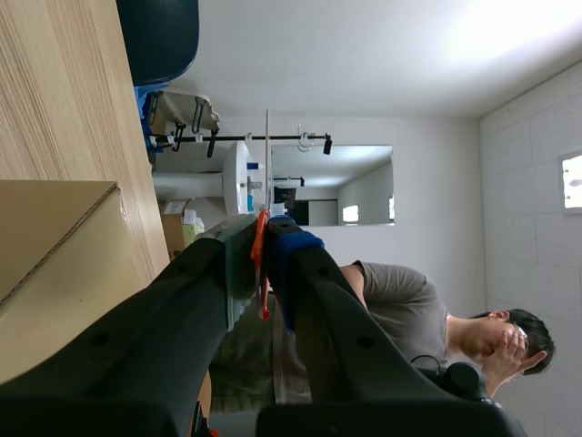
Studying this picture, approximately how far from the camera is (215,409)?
40.58 inches

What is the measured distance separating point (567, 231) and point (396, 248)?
0.991 meters

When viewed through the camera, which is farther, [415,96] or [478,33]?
[415,96]

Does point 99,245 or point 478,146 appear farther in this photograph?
point 478,146

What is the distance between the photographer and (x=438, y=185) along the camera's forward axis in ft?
8.230

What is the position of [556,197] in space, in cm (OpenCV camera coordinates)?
(138.8, -10.4, 188.0)

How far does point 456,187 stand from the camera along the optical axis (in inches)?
98.79

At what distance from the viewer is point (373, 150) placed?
2540mm

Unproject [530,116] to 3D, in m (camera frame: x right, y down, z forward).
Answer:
(1.358, -0.577, 2.041)

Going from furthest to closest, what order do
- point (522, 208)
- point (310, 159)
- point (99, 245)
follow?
point (310, 159)
point (522, 208)
point (99, 245)

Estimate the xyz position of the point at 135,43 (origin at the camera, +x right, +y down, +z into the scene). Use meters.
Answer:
(-0.210, -0.225, 0.458)

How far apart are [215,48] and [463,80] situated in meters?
1.330

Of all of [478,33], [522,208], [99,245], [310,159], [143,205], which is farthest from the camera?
[310,159]

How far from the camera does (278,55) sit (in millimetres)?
1682

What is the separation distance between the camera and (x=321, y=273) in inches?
3.65

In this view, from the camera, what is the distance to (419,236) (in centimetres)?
250.3

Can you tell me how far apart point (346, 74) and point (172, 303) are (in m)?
1.986

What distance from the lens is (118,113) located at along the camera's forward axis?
41.2cm

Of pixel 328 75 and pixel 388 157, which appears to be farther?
pixel 388 157

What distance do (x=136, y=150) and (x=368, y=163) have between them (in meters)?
2.411

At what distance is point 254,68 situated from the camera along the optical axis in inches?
71.33

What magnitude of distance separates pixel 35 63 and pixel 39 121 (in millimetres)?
43

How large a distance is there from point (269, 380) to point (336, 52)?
4.654 ft
